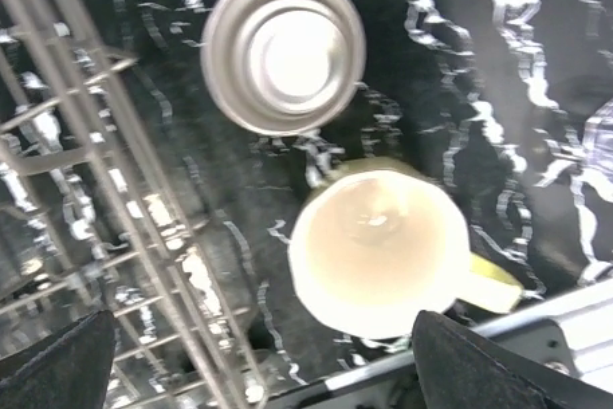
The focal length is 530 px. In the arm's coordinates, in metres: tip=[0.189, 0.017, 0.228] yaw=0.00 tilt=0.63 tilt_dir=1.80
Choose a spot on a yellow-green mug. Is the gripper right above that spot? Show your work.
Yellow-green mug: pixel (377, 258)
Spot straight below the gripper: (299, 239)
Error right in the picture ≈ 0.041 m
Error up in the picture ≈ -0.029 m
Picture right, in the arm's axes = (cos(yaw), sin(yaw)) = (cos(0.00), sin(0.00)) = (1.000, 0.000)
Picture up, in the arm's axes = (-sin(yaw), cos(yaw)) = (0.000, 1.000)
Move = error right · picture right + error up · picture up = 0.041 · (1.000, 0.000) + (-0.029) · (0.000, 1.000) = (0.041, -0.029) m
Target = tip + move = (0.189, 0.017) + (0.041, -0.029) = (0.230, -0.012) m
Distance to move = √(0.041² + (-0.029)²) = 0.050 m
Lined up (within 0.02 m)? 0.050 ≥ 0.02, so no
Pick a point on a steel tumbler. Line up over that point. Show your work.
Steel tumbler: pixel (283, 50)
Spot straight below the gripper: (299, 239)
Error right in the picture ≈ -0.021 m
Error up in the picture ≈ 0.097 m
Picture right, in the arm's axes = (cos(yaw), sin(yaw)) = (cos(0.00), sin(0.00)) = (1.000, 0.000)
Picture up, in the arm's axes = (-sin(yaw), cos(yaw)) = (0.000, 1.000)
Move = error right · picture right + error up · picture up = -0.021 · (1.000, 0.000) + 0.097 · (0.000, 1.000) = (-0.021, 0.097) m
Target = tip + move = (0.189, 0.017) + (-0.021, 0.097) = (0.168, 0.114) m
Distance to move = √((-0.021)² + 0.097²) = 0.099 m
Lined up to begin with (within 0.02 m)? 0.099 ≥ 0.02, so no
